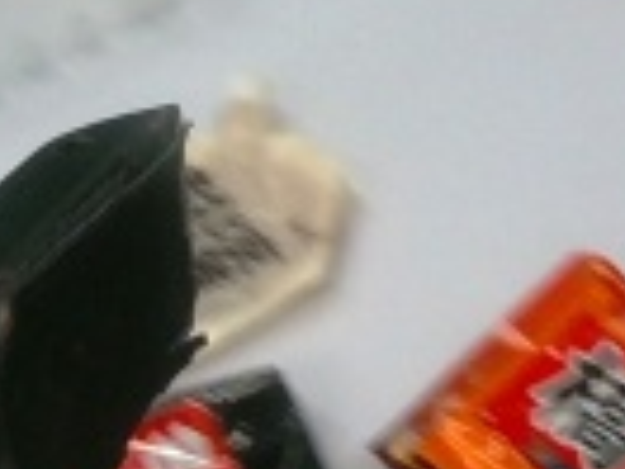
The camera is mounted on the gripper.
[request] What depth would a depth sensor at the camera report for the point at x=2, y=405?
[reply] About 69 mm
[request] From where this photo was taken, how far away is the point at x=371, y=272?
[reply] About 350 mm
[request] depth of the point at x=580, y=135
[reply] About 395 mm
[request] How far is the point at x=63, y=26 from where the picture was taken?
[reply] About 426 mm
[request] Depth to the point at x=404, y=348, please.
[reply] About 327 mm
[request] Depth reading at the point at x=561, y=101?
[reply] About 410 mm
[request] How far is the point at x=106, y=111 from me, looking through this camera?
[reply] About 415 mm
